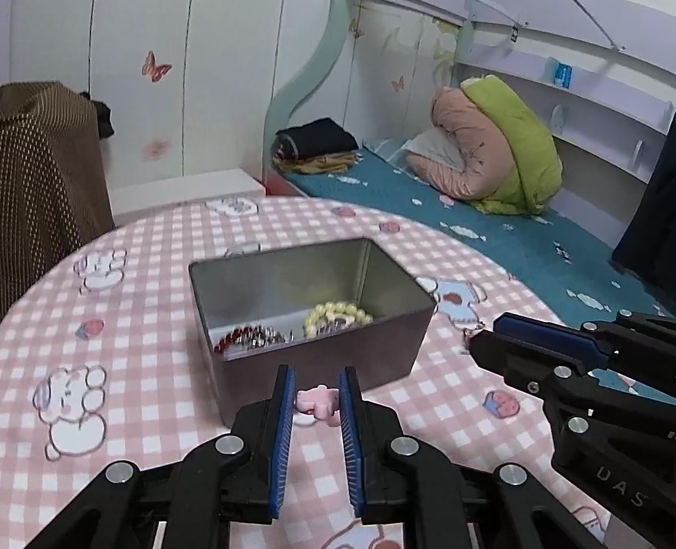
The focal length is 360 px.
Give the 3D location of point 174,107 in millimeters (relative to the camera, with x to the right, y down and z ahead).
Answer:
(-652, -691, 1237)

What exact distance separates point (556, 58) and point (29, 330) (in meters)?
2.116

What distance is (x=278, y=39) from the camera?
50.92 inches

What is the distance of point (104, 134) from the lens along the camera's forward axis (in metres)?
1.018

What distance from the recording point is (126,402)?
0.199 meters

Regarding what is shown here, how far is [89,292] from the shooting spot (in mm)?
284

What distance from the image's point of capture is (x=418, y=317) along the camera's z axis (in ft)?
0.723

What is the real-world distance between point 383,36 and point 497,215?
3.443 ft

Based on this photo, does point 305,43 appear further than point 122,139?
Yes

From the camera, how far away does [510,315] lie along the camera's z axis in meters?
0.158

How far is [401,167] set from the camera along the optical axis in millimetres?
1661

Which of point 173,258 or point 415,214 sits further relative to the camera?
point 415,214

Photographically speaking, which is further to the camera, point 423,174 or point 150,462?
point 423,174

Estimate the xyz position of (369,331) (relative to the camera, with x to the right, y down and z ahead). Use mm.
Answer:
(18, 33, 204)

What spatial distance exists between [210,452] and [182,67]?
151.2 centimetres

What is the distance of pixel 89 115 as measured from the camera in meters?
0.753

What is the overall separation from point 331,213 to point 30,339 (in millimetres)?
385
